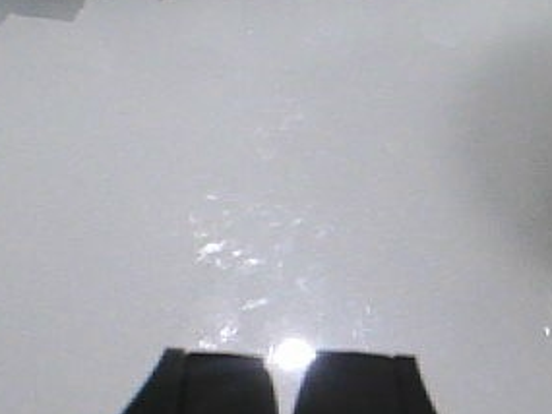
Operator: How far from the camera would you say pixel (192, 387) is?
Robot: 4.1 inches
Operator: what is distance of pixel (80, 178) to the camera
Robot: 23.0 inches
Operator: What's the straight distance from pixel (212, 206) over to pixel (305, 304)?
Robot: 3.6 inches
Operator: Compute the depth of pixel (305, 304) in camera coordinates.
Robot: 20.0 inches
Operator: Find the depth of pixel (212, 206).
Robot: 22.0 inches
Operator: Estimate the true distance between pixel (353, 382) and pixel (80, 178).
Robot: 19.5 inches
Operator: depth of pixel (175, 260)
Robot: 21.1 inches
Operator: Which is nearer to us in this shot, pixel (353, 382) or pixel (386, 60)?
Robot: Pixel (353, 382)
